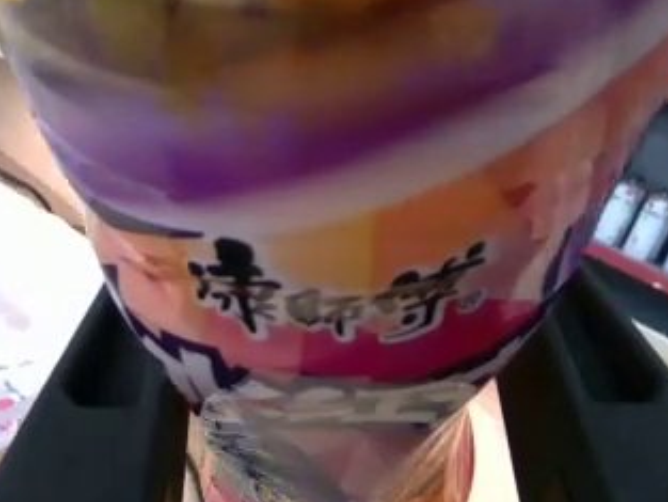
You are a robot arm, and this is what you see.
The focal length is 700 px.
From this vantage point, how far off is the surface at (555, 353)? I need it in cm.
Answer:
Depth: 9.0 cm.
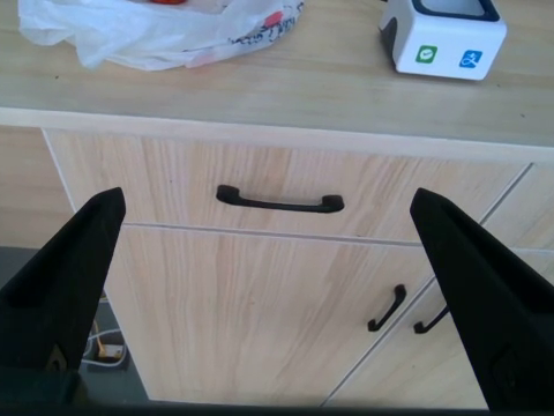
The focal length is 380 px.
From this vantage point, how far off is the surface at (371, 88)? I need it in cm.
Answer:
Depth: 40.5 cm.
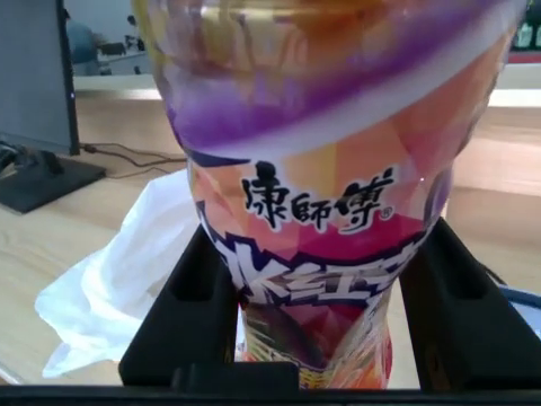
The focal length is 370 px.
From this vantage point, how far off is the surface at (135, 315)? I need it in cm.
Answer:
Depth: 36.5 cm.
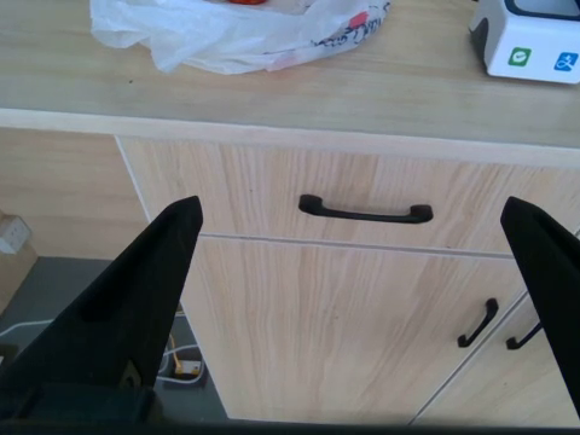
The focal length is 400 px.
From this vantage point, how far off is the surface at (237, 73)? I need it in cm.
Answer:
Depth: 38.4 cm.
